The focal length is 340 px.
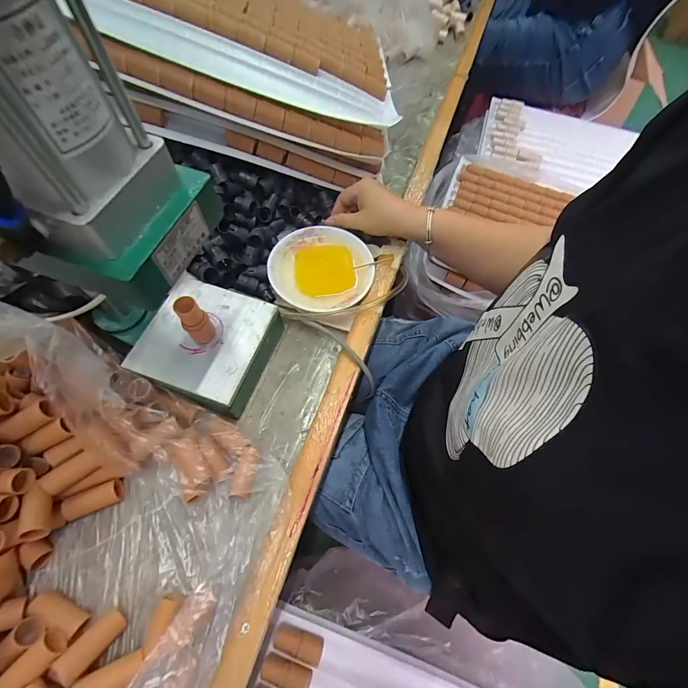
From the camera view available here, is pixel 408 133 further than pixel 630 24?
No

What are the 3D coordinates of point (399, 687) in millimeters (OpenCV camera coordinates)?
(67, 410, 411)

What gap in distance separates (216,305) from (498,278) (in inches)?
13.64

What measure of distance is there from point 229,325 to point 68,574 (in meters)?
0.263

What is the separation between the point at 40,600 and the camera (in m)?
0.284

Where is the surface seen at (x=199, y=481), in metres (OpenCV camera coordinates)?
(-0.132, 0.126, 0.315)

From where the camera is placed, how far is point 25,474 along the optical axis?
0.977 feet

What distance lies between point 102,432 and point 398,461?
1.026 ft

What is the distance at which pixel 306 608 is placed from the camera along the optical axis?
0.479 m

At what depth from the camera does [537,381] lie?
0.225m

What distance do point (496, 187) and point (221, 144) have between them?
0.571m

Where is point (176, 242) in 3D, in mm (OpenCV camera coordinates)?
(-104, -63, 214)

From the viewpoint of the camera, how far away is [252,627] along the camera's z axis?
0.280 m

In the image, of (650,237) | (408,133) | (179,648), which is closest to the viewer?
(650,237)

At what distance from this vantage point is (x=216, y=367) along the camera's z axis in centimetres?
35.0

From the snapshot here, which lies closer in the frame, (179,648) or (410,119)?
(179,648)

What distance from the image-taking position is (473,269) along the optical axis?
44.4cm

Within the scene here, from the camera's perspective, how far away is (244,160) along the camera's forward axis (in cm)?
44.7

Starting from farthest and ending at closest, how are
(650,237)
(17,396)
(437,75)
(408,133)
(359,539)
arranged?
(437,75), (408,133), (359,539), (17,396), (650,237)

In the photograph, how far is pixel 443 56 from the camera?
2.492 feet

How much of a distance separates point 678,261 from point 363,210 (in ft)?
1.093

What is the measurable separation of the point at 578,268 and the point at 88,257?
0.300 meters

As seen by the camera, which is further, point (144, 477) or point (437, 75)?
point (437, 75)
